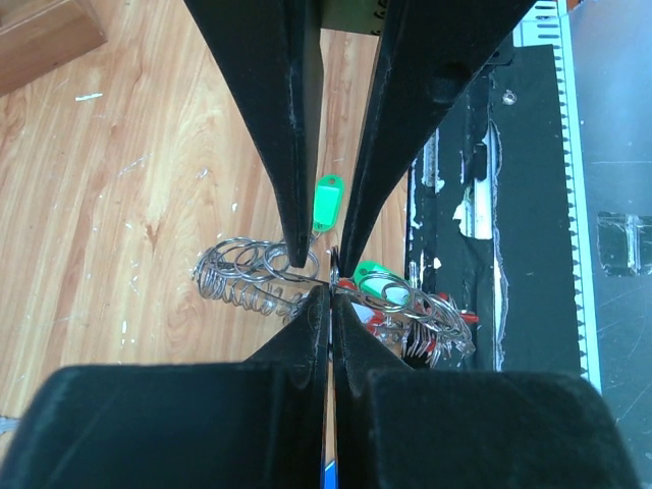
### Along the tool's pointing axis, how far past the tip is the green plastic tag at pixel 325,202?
146mm ahead.

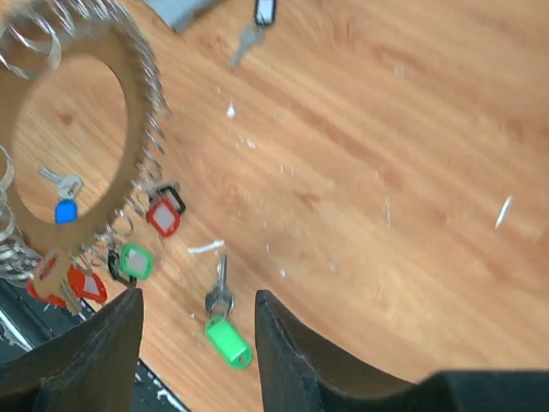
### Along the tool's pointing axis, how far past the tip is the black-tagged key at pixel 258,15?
374mm ahead.

